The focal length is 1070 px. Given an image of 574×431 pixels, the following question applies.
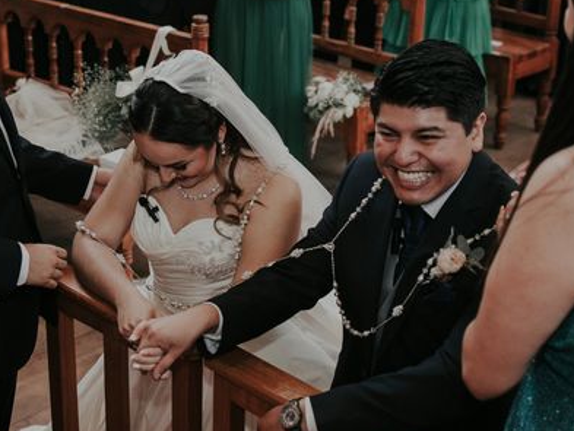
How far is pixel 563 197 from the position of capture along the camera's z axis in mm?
1506

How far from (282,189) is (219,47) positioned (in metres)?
2.88

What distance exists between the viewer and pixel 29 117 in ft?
16.1

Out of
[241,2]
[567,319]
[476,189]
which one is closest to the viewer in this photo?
[567,319]

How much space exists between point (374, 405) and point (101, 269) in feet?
2.98

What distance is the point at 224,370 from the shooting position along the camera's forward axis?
2195 millimetres

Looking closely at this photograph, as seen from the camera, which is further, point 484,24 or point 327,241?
point 484,24

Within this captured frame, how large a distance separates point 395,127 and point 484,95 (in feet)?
0.66

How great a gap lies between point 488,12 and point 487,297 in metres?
4.63

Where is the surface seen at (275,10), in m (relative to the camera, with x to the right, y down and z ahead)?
(-0.06, -1.03, 5.33)

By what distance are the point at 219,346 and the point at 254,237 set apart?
581mm

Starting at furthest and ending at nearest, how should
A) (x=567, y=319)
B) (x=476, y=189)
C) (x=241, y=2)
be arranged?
(x=241, y=2) > (x=476, y=189) > (x=567, y=319)

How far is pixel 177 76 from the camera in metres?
2.71

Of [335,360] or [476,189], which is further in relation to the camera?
[335,360]

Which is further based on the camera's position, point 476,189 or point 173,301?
point 173,301

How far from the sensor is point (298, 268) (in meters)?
2.38

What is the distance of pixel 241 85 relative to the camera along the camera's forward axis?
5.46 metres

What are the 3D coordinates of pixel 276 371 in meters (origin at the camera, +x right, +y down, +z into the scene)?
(-0.02, 0.32, 2.17)

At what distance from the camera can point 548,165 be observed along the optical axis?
154 cm

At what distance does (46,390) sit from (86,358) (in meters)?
0.27

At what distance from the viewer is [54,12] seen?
16.1ft

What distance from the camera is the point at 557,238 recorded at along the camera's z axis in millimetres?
1514

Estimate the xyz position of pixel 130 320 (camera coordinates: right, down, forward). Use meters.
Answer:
(-0.35, 0.23, 2.35)
